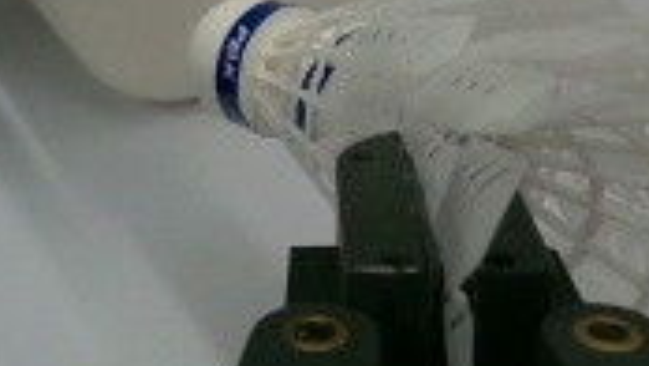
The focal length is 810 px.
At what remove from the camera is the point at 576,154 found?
0.15 metres

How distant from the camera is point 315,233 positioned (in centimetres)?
22.8

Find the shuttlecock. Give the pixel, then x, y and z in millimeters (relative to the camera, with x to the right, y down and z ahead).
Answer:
(527, 132), at (36, -9, 141)

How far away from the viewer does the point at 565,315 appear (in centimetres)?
7.4

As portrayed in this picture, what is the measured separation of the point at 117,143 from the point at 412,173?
17.1 cm

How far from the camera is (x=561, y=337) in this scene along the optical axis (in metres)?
0.07

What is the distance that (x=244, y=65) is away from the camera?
0.15 m

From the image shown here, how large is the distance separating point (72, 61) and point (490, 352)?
0.24 metres

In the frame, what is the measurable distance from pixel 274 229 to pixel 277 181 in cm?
1.8

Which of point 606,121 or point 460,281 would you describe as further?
point 606,121

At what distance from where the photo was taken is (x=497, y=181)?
9.5cm

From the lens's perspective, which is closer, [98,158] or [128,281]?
[128,281]

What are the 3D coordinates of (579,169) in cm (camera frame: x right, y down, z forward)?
(4.6, -0.2, 14.3)

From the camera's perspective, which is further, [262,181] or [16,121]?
[16,121]

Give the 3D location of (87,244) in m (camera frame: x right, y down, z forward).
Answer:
(-0.067, 0.017, 0.233)

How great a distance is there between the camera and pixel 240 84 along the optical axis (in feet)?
0.49

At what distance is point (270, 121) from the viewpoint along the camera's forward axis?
14.8 centimetres
